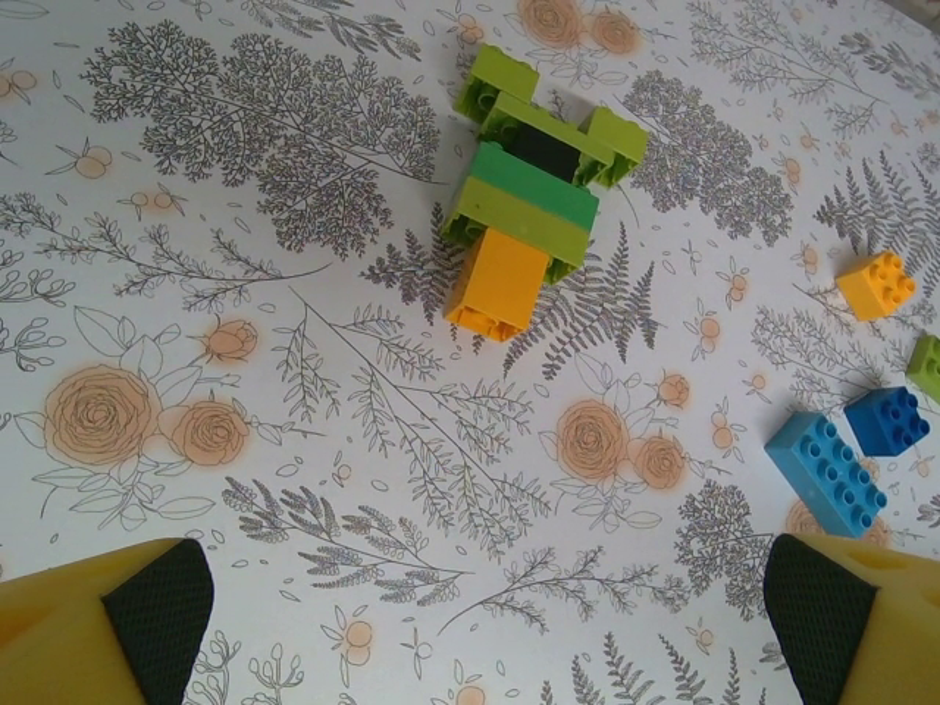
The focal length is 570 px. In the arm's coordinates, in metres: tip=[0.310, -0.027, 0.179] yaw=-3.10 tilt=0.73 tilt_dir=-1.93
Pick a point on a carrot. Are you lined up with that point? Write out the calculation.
Carrot: pixel (500, 279)
Going straight down, the gripper lands at: (359, 511)
Gap right in the picture ≈ 0.054 m
Gap up in the picture ≈ 0.098 m
Picture right, in the arm's axes = (cos(yaw), sin(yaw)) = (cos(-3.10), sin(-3.10)) = (-0.999, -0.042)
Picture up, in the arm's axes = (-sin(yaw), cos(yaw)) = (0.042, -0.999)
Move = gap right * picture right + gap up * picture up = 0.054 * (-0.999, -0.042) + 0.098 * (0.042, -0.999) = (-0.050, -0.100) m
New position = tip + move = (0.310, -0.027) + (-0.050, -0.100) = (0.260, -0.127) m
Length of the move = sqrt((-0.050)^2 + (-0.100)^2) = 0.112 m
Lined up (within 0.02 m)? 0.112 >= 0.02, so no
